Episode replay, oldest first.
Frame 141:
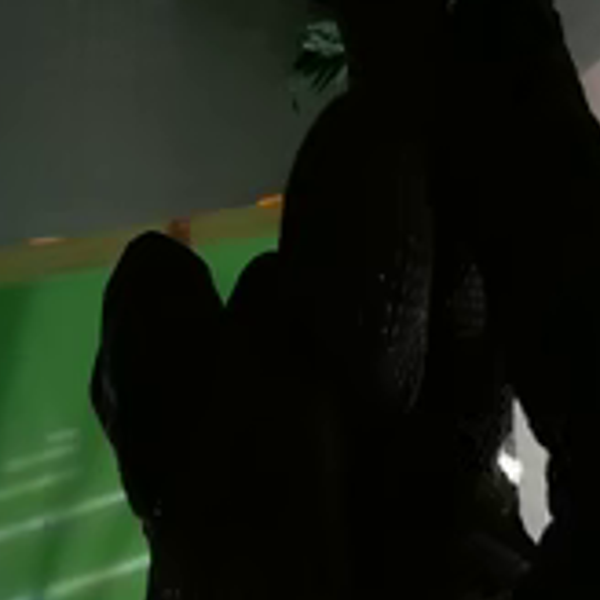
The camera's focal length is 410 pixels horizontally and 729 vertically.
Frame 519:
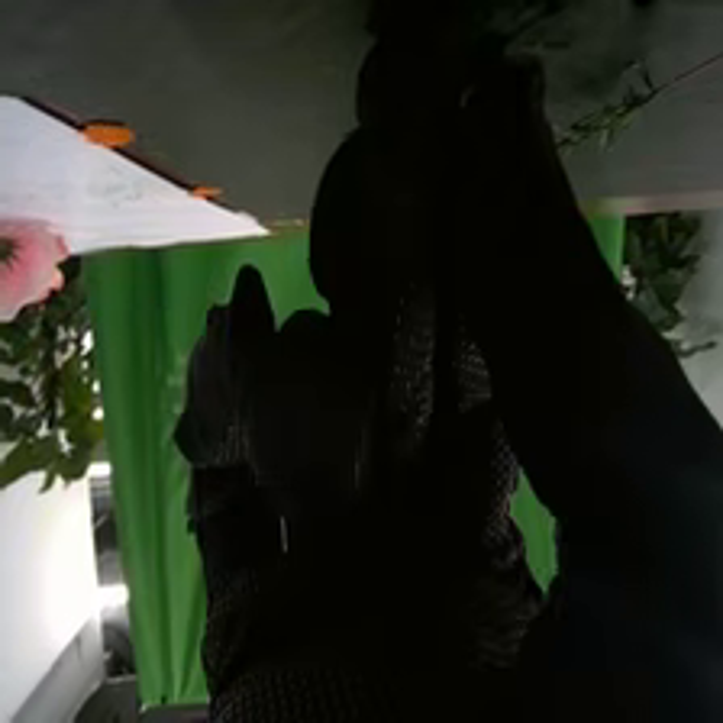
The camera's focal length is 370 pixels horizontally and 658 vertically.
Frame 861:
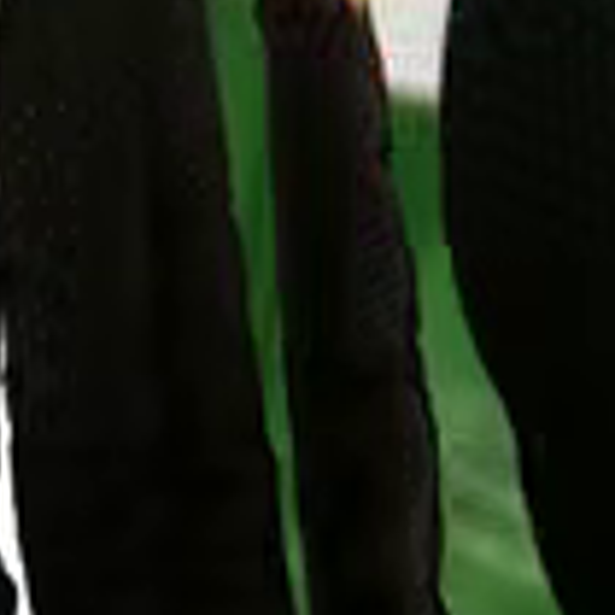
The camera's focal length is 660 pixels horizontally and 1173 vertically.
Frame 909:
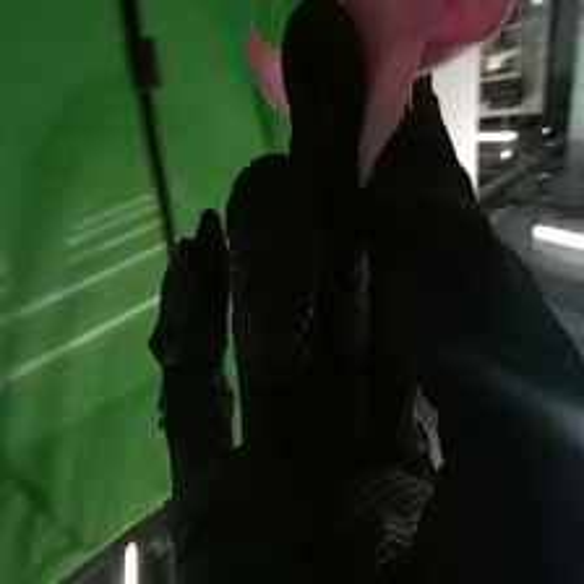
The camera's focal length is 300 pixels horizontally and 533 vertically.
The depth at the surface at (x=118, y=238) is 1.13 meters.
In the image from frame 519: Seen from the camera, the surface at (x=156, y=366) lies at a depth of 1.32 meters.
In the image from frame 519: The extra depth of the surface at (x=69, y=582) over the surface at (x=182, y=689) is 1.55 meters.
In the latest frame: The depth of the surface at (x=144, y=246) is 1.17 meters.
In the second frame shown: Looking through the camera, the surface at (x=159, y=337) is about 1.32 meters away.
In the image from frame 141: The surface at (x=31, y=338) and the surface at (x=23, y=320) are 0.03 meters apart.
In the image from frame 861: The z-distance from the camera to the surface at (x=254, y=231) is 1.31 meters.
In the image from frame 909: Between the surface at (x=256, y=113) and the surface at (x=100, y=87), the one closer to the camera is the surface at (x=100, y=87).
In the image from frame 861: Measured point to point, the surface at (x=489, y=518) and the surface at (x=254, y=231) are 0.51 meters apart.
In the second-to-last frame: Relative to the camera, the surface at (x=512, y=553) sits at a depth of 1.21 meters.
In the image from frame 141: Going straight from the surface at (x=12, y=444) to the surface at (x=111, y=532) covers 0.29 meters.
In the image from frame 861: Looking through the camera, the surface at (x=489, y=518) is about 1.22 meters away.
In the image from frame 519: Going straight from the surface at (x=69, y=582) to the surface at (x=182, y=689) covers 2.33 meters.
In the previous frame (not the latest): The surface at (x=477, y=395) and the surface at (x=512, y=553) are 0.16 meters apart.
